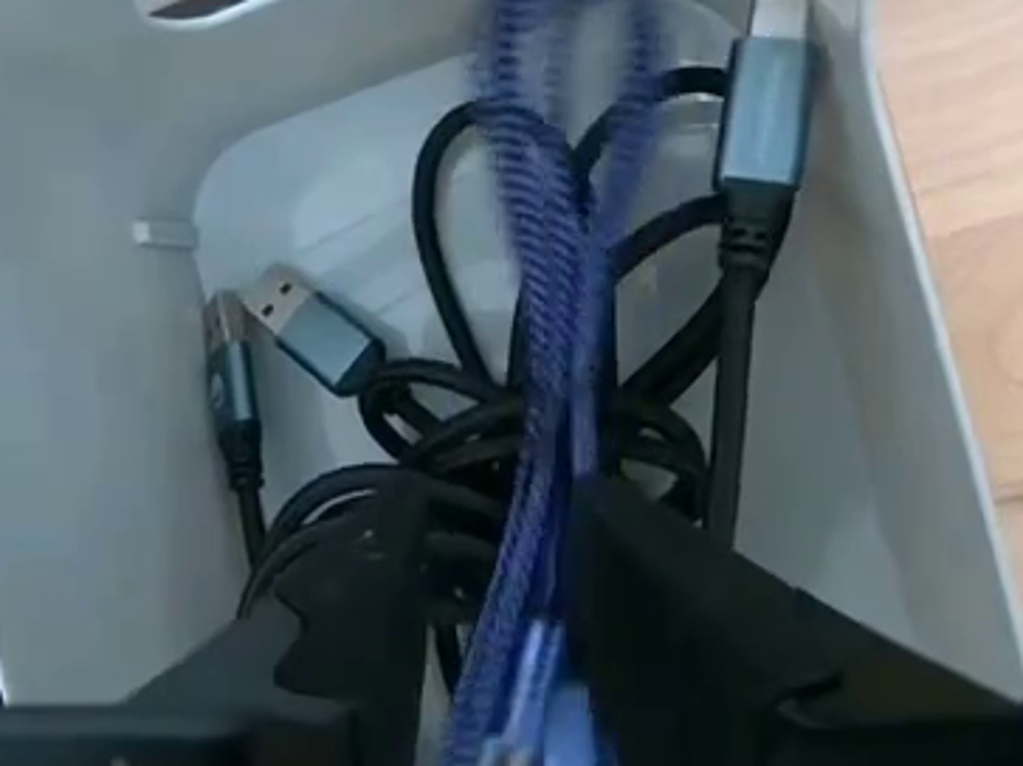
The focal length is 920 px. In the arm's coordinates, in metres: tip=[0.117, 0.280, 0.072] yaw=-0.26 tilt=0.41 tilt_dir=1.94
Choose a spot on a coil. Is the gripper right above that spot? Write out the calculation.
Coil: at (539, 460)
Going straight down, the gripper lands at: (538, 483)
Error right in the picture ~ 0.000 m
Error up in the picture ~ 0.003 m
Picture right, in the arm's axes = (cos(yaw), sin(yaw)) = (cos(-0.26), sin(-0.26)) = (0.966, -0.257)
Picture up, in the arm's axes = (-sin(yaw), cos(yaw)) = (0.257, 0.966)
Move = error right * picture right + error up * picture up = 0.000 * (0.966, -0.257) + 0.003 * (0.257, 0.966) = (0.001, 0.003) m
Target = tip + move = (0.117, 0.280) + (0.001, 0.003) = (0.118, 0.283) m
Distance to move = sqrt(0.001**2 + 0.003**2) = 0.003 m
Lined up (within 0.02 m)? 0.003 < 0.02, so yes
